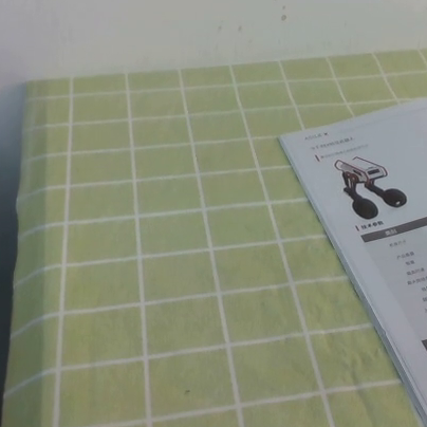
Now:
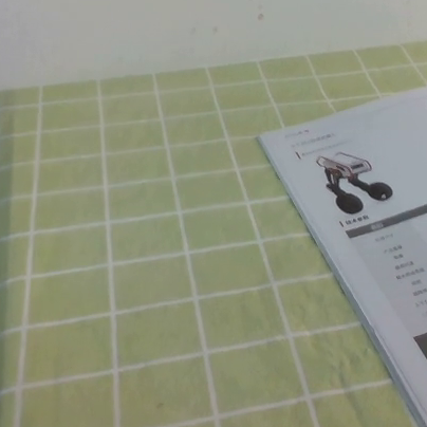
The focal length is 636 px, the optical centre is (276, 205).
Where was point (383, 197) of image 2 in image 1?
[397, 203]
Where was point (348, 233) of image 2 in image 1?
[363, 237]
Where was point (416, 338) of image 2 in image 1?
[424, 342]
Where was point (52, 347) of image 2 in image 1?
[86, 333]
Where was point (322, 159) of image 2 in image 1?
[340, 162]
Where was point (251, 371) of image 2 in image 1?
[270, 365]
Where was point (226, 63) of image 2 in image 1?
[250, 62]
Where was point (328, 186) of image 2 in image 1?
[345, 190]
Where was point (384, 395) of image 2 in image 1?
[392, 394]
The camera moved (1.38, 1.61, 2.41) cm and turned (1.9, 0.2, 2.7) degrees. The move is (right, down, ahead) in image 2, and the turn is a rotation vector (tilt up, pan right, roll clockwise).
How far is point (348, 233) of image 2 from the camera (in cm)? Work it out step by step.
In image 1: (363, 237)
Lens distortion: small
Corrected for the turn = (363, 237) rotated by (-1.9, -0.2, -2.7) degrees = (363, 254)
Parallax in y = 254 − 233 = 21 px
Pixels from centre = 254 − 205 = 49 px
Depth = (focal length × move down − pixels from centre × move ahead) / parallax = (636 × 1.61 − 49 × 2.41) / 21 = (1023.96 − 118.09) / 21 = 905.87 / 21 = 43.1 cm
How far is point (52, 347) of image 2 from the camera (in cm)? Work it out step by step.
In image 1: (86, 333)
Lens distortion: small
Corrected for the turn = (86, 333) rotated by (-1.9, -0.2, -2.7) degrees = (89, 364)
Parallax in x = 89 − 52 = 37 px
Pixels from centre = 89 − 276 = -187 px
Depth = (focal length × move right − pixels from centre × move ahead) / parallax = (636 × 1.38 − (-187) × 2.41) / 37 = (877.68 − (-450.67)) / 37 = 1328.35 / 37 = 35.9 cm
